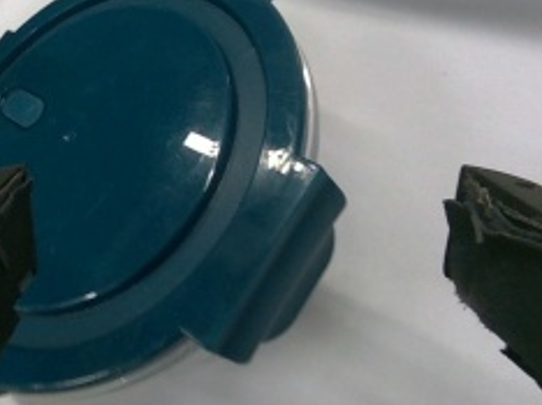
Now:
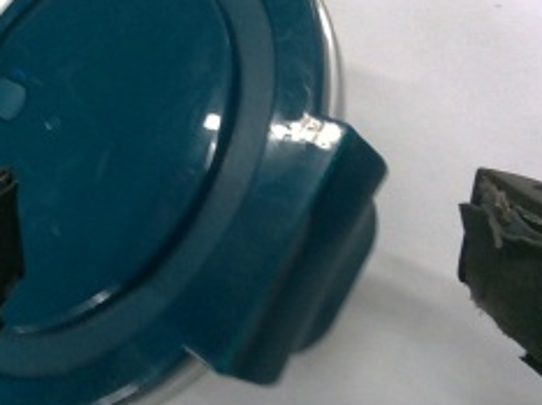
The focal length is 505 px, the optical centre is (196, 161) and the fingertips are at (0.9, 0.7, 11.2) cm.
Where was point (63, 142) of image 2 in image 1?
[79, 154]
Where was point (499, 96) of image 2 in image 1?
[440, 148]
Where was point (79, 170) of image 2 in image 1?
[93, 179]
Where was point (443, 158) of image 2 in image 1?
[391, 195]
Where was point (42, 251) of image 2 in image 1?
[55, 246]
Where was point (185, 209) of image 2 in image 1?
[184, 221]
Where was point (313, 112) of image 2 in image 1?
[294, 153]
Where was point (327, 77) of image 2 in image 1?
[307, 126]
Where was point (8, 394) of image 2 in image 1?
[24, 362]
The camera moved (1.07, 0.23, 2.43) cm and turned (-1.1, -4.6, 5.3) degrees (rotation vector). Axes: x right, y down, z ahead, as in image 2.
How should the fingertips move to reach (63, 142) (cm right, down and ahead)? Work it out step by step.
Same point in image 1: (79, 154)
Lens distortion: small
With the camera's turn undone = (79, 154) rotated by (1.1, 4.6, -5.3) degrees = (120, 153)
Parallax in x = 120 - 63 = 57 px
Pixels from centre = 120 - 196 = -76 px
Depth = (focal length · move right - pixels from centre · move ahead) / parallax = (505 · 1.07 - (-76) · 2.43) / 57 = (540.35 - (-184.68)) / 57 = 725.03 / 57 = 12.7 cm
Right of the camera = (x - centre x) · depth / focal length = (63 - 196) · 12.7 / 505 = -3.3 cm
Down from the camera = (y - centre y) · depth / focal length = (142 - 161) · 12.7 / 505 = -0.5 cm
From the fingertips = (right, down, depth) - fingertips = (-3.3, -0.5, 12.7) - (0.9, 0.7, 11.2) = (-4.2, -1.2, 1.5) cm
Is that point where the fingertips would close? no
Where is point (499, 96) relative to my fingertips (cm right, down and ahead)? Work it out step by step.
Same point in image 1: (440, 148)
Lens distortion: small
With the camera's turn undone = (440, 148) rotated by (1.1, 4.6, -5.3) degrees = (490, 112)
Parallax in y = 112 - 96 = 16 px
Pixels from centre = 112 - 161 = -49 px
Depth = (focal length · move down - pixels from centre · move ahead) / parallax = (505 · 0.23 - (-49) · 2.43) / 16 = (116.15 - (-119.07)) / 16 = 235.22 / 16 = 14.7 cm
Right of the camera = (x - centre x) · depth / focal length = (499 - 196) · 14.7 / 505 = 8.8 cm
Down from the camera = (y - centre y) · depth / focal length = (96 - 161) · 14.7 / 505 = -1.9 cm
From the fingertips = (right, down, depth) - fingertips = (8.8, -1.9, 14.7) - (0.9, 0.7, 11.2) = (7.9, -2.6, 3.5) cm
Is that point where the fingertips would close? no
